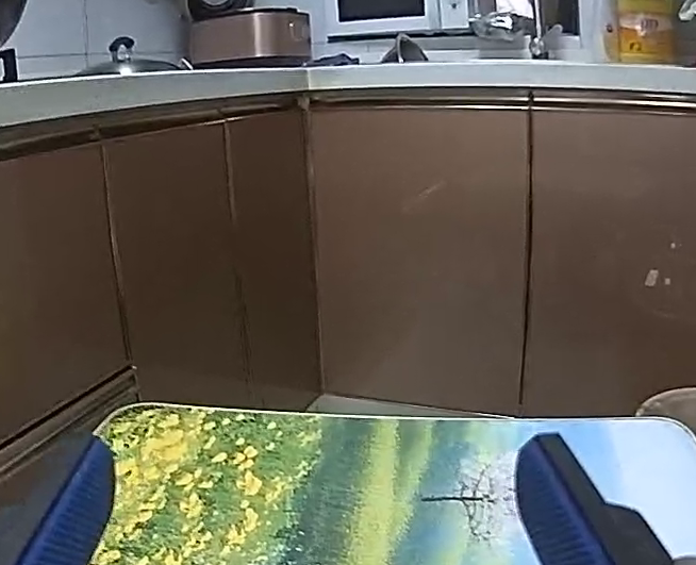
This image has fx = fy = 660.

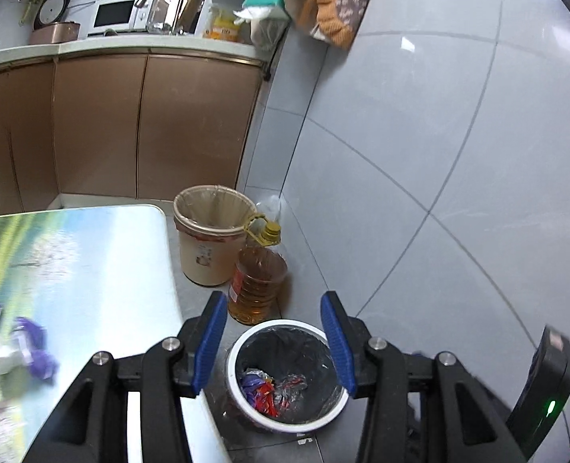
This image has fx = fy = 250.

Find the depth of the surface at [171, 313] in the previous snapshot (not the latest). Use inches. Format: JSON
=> {"value_in": 37.0}
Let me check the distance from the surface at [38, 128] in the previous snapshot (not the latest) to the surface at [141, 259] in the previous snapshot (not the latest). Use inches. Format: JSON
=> {"value_in": 10.0}
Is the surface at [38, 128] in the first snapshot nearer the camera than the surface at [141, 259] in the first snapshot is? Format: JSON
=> {"value": true}
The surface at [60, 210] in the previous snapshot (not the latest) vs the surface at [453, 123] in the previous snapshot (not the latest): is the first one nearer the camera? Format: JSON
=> {"value": true}
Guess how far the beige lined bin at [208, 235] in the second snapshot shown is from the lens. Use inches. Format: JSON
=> {"value_in": 26.3}
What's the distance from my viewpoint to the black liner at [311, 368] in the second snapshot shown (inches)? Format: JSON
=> {"value_in": 20.6}
